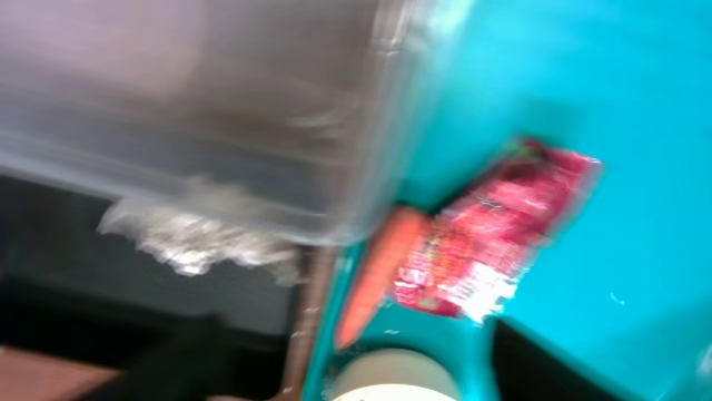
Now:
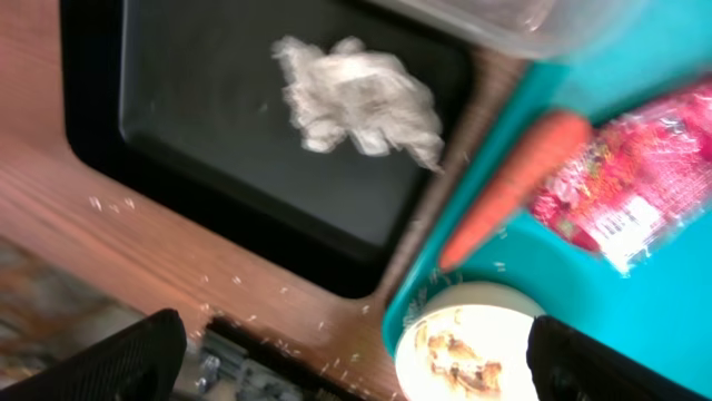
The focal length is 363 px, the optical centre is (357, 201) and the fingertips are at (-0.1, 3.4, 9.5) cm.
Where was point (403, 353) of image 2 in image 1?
out of view
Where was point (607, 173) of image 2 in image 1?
[447, 253]
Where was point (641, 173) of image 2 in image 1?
[476, 244]
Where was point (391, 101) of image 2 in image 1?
[238, 233]
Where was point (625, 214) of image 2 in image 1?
[472, 279]
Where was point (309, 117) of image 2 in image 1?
[172, 252]
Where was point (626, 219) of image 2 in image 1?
[475, 282]
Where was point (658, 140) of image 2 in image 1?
[480, 217]
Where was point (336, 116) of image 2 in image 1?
[198, 246]
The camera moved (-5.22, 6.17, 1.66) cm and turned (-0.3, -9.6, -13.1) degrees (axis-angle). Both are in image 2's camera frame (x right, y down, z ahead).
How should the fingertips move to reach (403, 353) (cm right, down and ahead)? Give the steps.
In image 1: out of view, so can't triangulate
Estimated depth ~ 27.5 cm
Right of the camera = (x - centre x) * depth / focal length = (403 - 357) * 27.5 / 363 = 3.5 cm
Down from the camera = (y - centre y) * depth / focal length = (353 - 201) * 27.5 / 363 = 11.5 cm
From the fingertips = (right, down, depth) - fingertips = (3.5, 11.5, 27.5) - (-0.1, 3.4, 9.5) = (3.6, 8.1, 18.0) cm
Between the fingers? no
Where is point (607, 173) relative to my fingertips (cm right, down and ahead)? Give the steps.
In image 1: (447, 253)
Lens distortion: small
With the camera's turn undone = (447, 253) rotated by (0.3, 9.6, 13.1) degrees = (499, 281)
Disparity in x = 499 - 607 = -108 px
Pixels from centre = 499 - 357 = 142 px
Depth = (focal length * move right - pixels from centre * move ahead) / disparity = (363 * (-5.22) - 142 * 1.66) / (-108) = (-1894.86 - 235.72) / (-108) = -2130.58 / (-108) = 19.7 cm
Right of the camera ~ 13.8 cm
Down from the camera ~ -1.6 cm
From the fingertips = (right, down, depth) - fingertips = (13.8, -1.6, 19.7) - (-0.1, 3.4, 9.5) = (13.9, -5.0, 10.2) cm
Between the fingers? no
